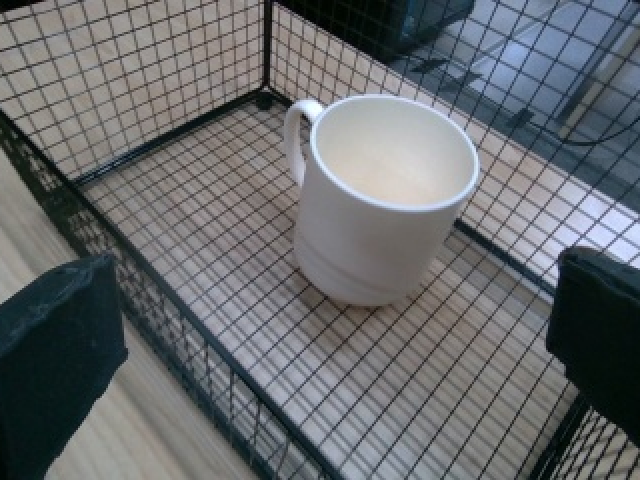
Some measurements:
1. distance camera pixel <65, 179>
Approximately 16.9 centimetres
2. distance camera pixel <171, 159>
Approximately 32.1 centimetres
3. distance camera pixel <245, 271>
Approximately 27.1 centimetres
4. distance camera pixel <417, 113>
Approximately 23.8 centimetres
5. distance camera pixel <113, 459>
Approximately 20.2 centimetres
6. distance camera pixel <219, 171>
Approximately 32.0 centimetres
